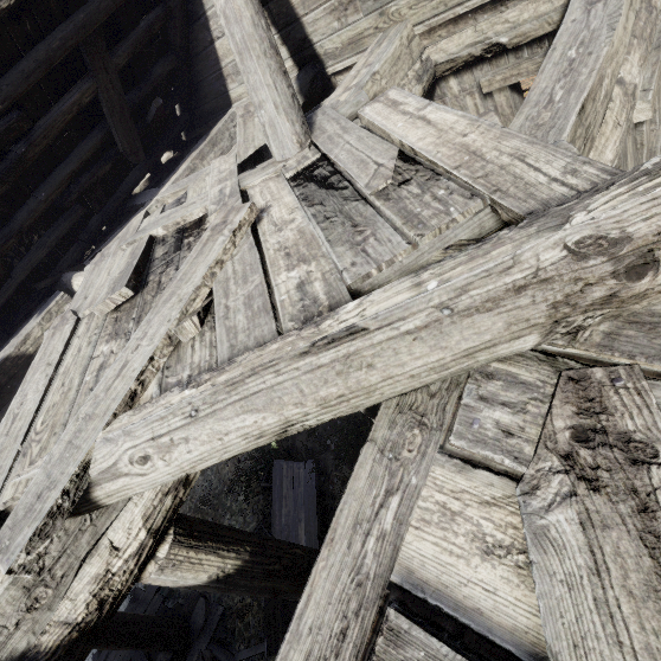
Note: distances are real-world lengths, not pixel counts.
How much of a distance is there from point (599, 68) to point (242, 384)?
9.84 feet

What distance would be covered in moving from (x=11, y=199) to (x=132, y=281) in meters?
3.89

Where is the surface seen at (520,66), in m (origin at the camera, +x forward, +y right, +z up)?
(4.90, 2.45, 3.37)

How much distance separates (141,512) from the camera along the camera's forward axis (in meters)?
2.92

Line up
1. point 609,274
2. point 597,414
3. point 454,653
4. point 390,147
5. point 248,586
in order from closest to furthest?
1. point 454,653
2. point 609,274
3. point 597,414
4. point 390,147
5. point 248,586

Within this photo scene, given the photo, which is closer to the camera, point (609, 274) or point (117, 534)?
point (609, 274)

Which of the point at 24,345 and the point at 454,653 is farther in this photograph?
the point at 24,345

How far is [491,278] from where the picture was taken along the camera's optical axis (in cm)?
125

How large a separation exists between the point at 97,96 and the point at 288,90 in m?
4.24

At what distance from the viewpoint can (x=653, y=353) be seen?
1.25 meters

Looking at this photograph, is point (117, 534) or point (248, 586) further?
point (248, 586)

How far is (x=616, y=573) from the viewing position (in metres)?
0.96

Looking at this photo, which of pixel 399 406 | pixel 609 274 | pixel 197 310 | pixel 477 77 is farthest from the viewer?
pixel 477 77

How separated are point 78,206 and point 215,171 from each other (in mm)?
3476

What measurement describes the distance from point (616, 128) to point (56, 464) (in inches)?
167

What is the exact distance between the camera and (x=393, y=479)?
1420 millimetres

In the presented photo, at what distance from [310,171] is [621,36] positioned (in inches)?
99.6

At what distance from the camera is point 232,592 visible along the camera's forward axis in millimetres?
3647

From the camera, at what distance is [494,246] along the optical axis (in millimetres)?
1317

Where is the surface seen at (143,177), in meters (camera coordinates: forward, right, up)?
(8.02, -3.77, 3.10)

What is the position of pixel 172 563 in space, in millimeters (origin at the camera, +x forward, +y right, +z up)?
(3089, -1287, -1912)

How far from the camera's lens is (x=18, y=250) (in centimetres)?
627

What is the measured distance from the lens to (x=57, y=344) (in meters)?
3.51
